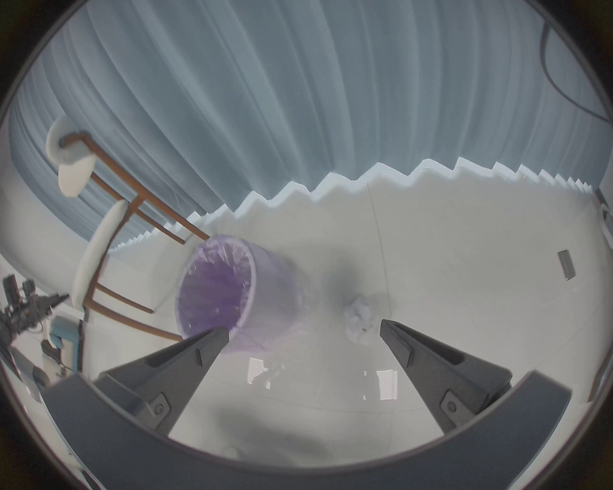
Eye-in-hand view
[INFO] pixel (259,166) camera distance: 57.9 cm
[INFO] point-to-point distance pixel (361,302)–pixel (250,322): 25.7 cm
[INFO] range to pixel (315,324): 42.9 cm
[INFO] farthest of pixel (250,322) and pixel (357,224): pixel (357,224)
[INFO] camera depth of pixel (340,336): 38.2 cm
